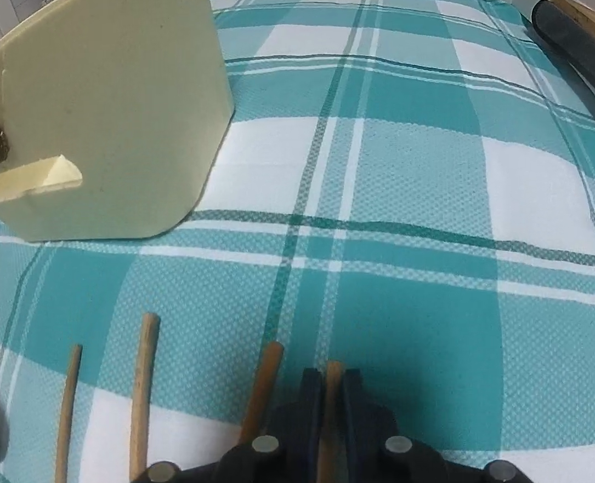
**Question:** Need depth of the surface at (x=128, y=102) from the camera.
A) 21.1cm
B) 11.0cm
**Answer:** B

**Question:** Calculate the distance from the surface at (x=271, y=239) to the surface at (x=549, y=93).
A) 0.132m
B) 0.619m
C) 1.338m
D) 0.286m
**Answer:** D

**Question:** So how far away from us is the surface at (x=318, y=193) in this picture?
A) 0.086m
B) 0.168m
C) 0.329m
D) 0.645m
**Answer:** B

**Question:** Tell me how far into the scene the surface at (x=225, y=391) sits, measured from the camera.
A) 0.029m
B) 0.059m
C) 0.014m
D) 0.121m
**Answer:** D

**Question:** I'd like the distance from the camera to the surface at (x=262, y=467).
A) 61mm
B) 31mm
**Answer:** A

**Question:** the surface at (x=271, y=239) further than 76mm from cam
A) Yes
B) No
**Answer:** A

